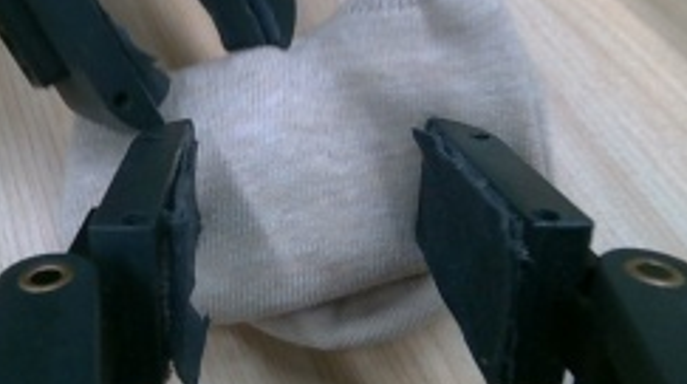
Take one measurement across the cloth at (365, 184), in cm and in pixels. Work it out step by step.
Real size ≈ 5.7 cm
Opposite edges: (289, 50), (439, 313)
Apparent size = √((439 − 289)² + (313 − 50)²) = 303 px
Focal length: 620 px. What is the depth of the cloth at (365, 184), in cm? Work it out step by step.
Depth = focal length × real size / apparent size = 620 × 5.7 / 303 = 11.7 cm
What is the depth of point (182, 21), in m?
0.16
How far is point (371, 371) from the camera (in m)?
0.12
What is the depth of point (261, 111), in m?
0.11
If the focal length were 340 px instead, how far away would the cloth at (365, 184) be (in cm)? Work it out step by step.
Depth = focal length × real size / apparent size = 340 × 5.7 / 303 = 6.4 cm
